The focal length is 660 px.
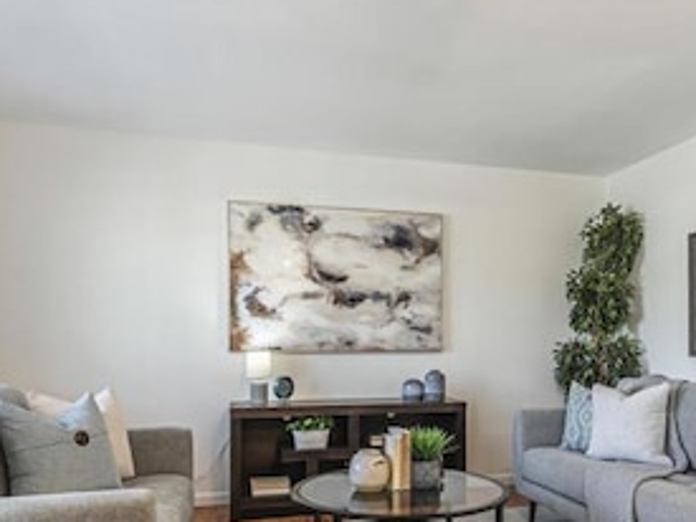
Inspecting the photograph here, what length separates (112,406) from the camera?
2.97m

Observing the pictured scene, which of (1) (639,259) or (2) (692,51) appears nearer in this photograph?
(2) (692,51)

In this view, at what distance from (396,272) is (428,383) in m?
0.82

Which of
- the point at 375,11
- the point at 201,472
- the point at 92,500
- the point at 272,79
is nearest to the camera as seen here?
the point at 92,500

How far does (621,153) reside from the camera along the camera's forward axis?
4492mm

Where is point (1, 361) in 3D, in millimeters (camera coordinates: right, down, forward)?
(-2047, 633, 4159)

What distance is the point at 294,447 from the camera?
4.09 metres

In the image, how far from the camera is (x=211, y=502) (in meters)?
4.24

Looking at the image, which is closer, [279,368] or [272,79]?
[272,79]

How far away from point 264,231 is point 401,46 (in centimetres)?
181

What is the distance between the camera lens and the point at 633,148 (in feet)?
14.4

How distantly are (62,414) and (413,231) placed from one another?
2.76 m

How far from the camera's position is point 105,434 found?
7.63ft

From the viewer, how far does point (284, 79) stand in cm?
349

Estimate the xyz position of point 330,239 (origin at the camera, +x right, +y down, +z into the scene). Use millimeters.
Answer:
(-91, -119, 4584)

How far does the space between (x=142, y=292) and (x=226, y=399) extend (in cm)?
86

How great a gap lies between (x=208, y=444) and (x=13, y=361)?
1.25m

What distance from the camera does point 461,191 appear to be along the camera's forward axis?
4.88m

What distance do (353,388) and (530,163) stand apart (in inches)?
81.8

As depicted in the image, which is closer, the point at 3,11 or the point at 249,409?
the point at 3,11

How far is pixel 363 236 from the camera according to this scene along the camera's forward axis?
15.2ft

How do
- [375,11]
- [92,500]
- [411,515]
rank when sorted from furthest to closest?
1. [375,11]
2. [411,515]
3. [92,500]

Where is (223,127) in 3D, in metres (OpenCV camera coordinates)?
(-0.73, -0.78, 4.29)
